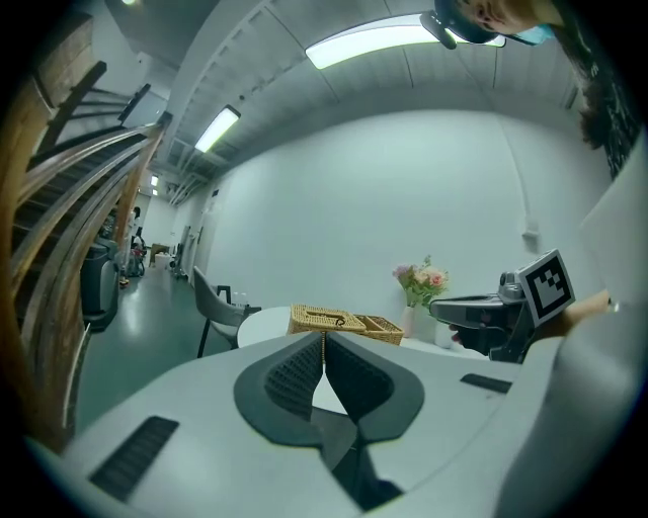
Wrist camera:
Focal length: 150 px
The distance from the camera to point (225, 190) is 2.172 metres.
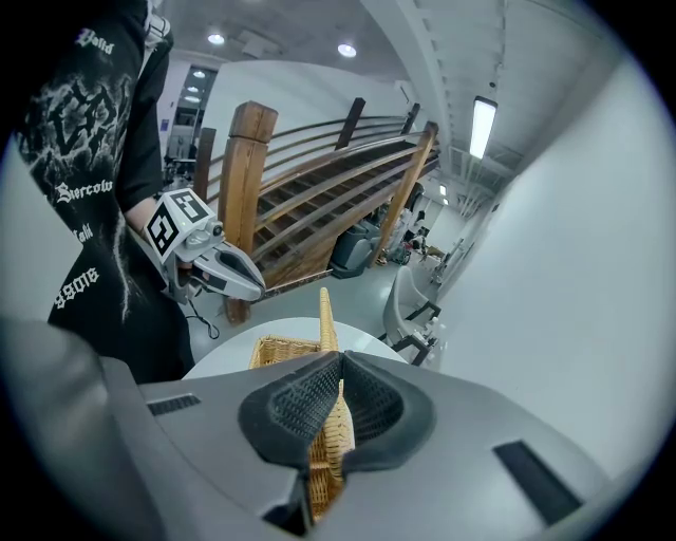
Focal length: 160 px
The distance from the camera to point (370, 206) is 1.886 metres.
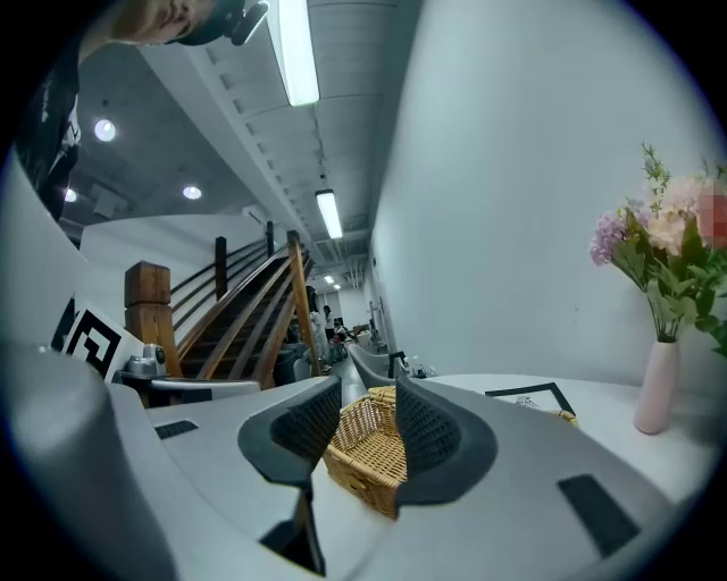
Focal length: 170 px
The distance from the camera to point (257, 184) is 1.456 metres.
